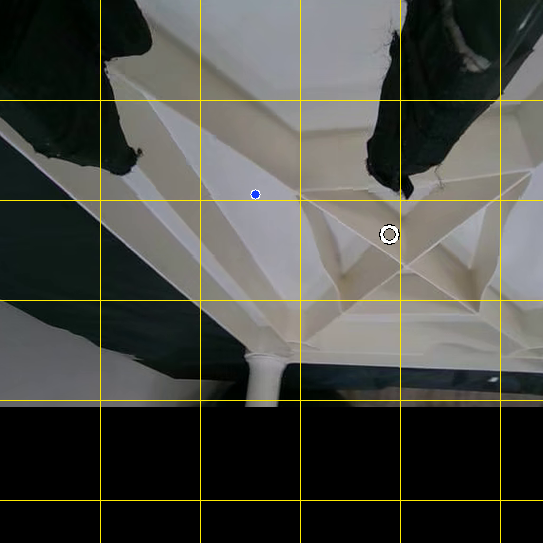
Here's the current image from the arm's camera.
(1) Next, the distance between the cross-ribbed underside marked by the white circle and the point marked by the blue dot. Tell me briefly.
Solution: Around 8.8 cm.
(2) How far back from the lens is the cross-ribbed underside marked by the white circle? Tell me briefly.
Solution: Roughly 24.1 cm from the viewpoint.
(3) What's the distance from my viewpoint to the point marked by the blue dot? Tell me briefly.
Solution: It's about 25.3 cm away.
